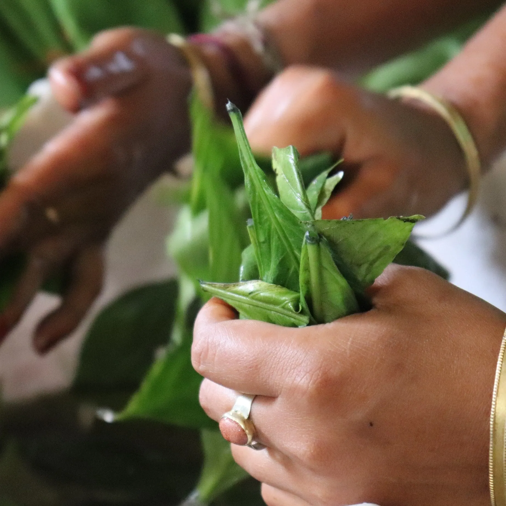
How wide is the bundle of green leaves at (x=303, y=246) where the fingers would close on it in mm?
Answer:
roughly 84 mm
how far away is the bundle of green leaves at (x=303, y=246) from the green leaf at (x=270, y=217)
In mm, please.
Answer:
roughly 23 mm
